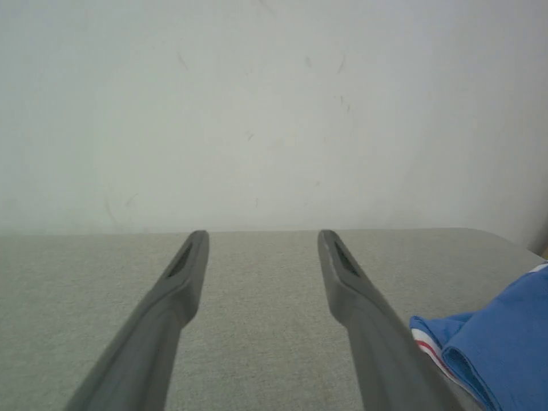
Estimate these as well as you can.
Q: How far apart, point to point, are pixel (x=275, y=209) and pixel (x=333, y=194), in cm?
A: 13.1 centimetres
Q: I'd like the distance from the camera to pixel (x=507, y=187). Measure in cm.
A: 75.5 centimetres
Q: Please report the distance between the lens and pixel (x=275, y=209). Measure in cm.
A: 59.5 centimetres
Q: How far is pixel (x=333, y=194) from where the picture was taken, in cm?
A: 61.6 centimetres
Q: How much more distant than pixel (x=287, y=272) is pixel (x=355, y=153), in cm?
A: 26.1 centimetres
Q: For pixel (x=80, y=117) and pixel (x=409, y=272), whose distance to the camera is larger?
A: pixel (x=80, y=117)
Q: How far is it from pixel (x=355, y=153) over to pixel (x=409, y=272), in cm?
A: 29.7 centimetres
